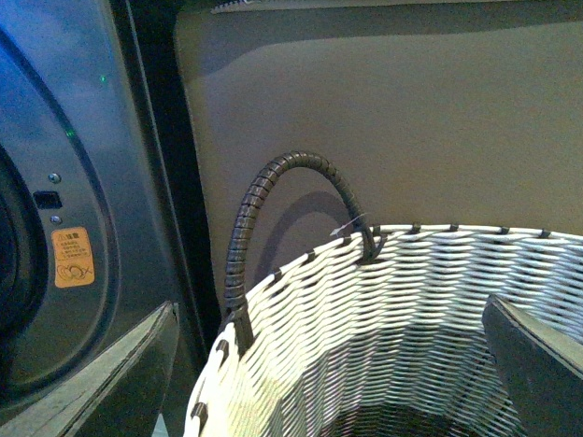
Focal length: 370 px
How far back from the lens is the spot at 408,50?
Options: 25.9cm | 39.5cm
25.9cm
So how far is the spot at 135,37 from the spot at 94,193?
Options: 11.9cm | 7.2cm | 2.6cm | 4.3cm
11.9cm
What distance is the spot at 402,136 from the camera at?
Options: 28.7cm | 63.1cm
28.7cm
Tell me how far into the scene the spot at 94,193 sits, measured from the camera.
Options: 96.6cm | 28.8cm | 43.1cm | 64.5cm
28.8cm
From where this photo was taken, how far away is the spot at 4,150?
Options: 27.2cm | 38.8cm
27.2cm
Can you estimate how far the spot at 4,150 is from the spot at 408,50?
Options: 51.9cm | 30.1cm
30.1cm
